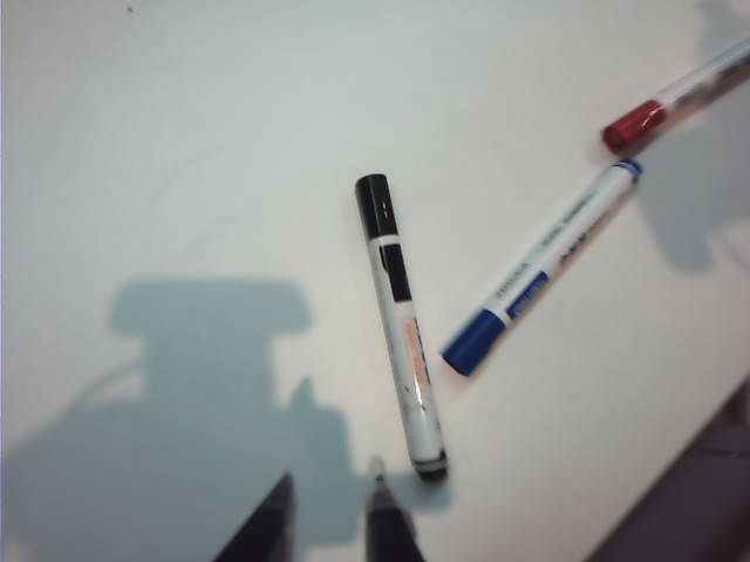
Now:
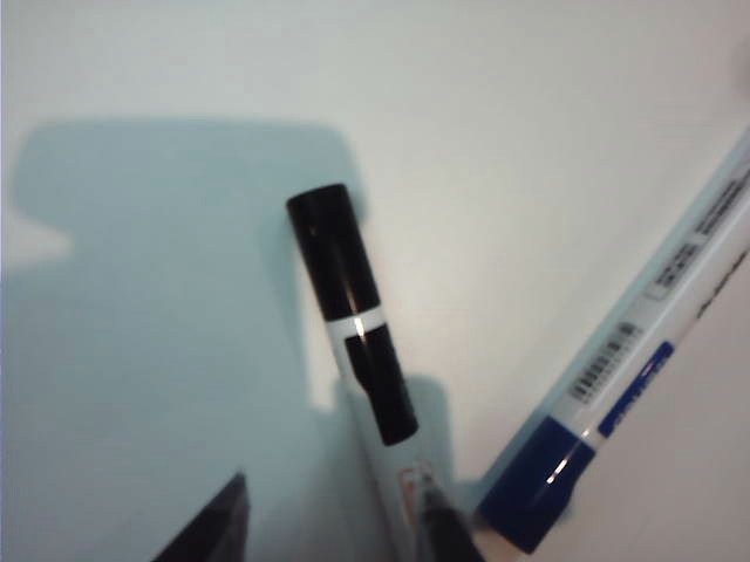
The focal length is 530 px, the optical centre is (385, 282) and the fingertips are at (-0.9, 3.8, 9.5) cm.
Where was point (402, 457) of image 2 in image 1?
[403, 310]
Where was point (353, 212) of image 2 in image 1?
[388, 189]
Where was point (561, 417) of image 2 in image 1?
[489, 307]
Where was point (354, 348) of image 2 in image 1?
[383, 251]
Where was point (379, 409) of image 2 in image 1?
[393, 284]
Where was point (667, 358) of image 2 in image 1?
[543, 281]
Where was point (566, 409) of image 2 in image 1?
[492, 303]
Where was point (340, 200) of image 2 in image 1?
[383, 181]
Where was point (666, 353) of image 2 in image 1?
[543, 278]
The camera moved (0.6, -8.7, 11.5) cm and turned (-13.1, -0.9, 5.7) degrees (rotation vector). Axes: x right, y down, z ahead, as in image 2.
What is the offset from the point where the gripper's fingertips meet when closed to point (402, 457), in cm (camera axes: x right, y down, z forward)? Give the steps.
Match in image 1: (403, 310)
Lens distortion: small
Corrected for the turn = (403, 310) rotated by (13.1, 0.9, -5.7) degrees = (408, 186)
Shift in y = 186 - 457 = -271 px
Pixels from centre = 186 - 282 = -96 px
Depth = (focal length × move down - pixels from centre × move ahead) / shift = (530 × (-8.7) - (-96) × 11.5) / (-271) = (-4611 - (-1104)) / (-271) = -3507 / (-271) = 12.9 cm
Right of the camera = (x - centre x) × depth / focal length = (402 - 385) × 12.9 / 530 = 0.4 cm
Down from the camera = (y - centre y) × depth / focal length = (457 - 282) × 12.9 / 530 = 4.3 cm
From the fingertips = (right, down, depth) - fingertips = (0.4, 4.3, 12.9) - (-0.9, 3.8, 9.5) = (1.3, 0.5, 3.4) cm
Between the fingers? no
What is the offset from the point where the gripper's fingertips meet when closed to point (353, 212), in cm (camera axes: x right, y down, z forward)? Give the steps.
Match in image 1: (388, 189)
Lens distortion: small
Corrected for the turn = (388, 189) rotated by (13.1, 0.9, -5.7) degrees = (381, 56)
Shift in y = 56 - 212 = -156 px
Pixels from centre = 56 - 282 = -226 px
Depth = (focal length × move down - pixels from centre × move ahead) / shift = (530 × (-8.7) - (-226) × 11.5) / (-156) = (-4611 - (-2599)) / (-156) = -2012 / (-156) = 12.9 cm
Right of the camera = (x - centre x) × depth / focal length = (353 - 385) × 12.9 / 530 = -0.8 cm
Down from the camera = (y - centre y) × depth / focal length = (212 - 282) × 12.9 / 530 = -1.7 cm
From the fingertips = (right, down, depth) - fingertips = (-0.8, -1.7, 12.9) - (-0.9, 3.8, 9.5) = (0.1, -5.5, 3.4) cm
Between the fingers? no
